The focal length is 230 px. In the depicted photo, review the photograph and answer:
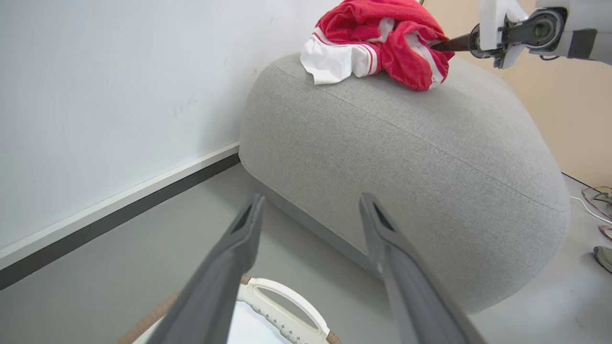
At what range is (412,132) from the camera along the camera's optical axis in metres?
0.326

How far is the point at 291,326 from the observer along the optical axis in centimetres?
28.7

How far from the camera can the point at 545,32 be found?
9.48 inches

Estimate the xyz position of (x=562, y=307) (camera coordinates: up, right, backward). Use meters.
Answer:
(-0.324, 0.657, -0.552)

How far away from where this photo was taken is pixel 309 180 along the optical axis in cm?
41.1

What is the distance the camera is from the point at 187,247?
46.1cm

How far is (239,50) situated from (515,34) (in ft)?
1.533

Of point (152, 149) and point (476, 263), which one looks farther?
point (152, 149)

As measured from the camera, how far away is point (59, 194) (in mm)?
344

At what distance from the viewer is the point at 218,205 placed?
1.841 feet

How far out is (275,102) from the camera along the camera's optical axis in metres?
0.397

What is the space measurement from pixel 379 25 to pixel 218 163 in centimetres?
47.3

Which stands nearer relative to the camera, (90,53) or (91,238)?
(90,53)

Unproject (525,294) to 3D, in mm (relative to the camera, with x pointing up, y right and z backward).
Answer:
(-287, 559, -564)

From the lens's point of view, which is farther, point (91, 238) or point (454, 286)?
point (91, 238)

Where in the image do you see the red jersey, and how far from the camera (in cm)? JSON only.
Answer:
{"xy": [382, 43], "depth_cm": 36.8}

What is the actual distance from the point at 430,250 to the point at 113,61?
1.742 feet

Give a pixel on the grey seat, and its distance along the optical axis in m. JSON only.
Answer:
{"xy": [406, 157], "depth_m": 0.323}

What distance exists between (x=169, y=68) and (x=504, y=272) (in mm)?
600
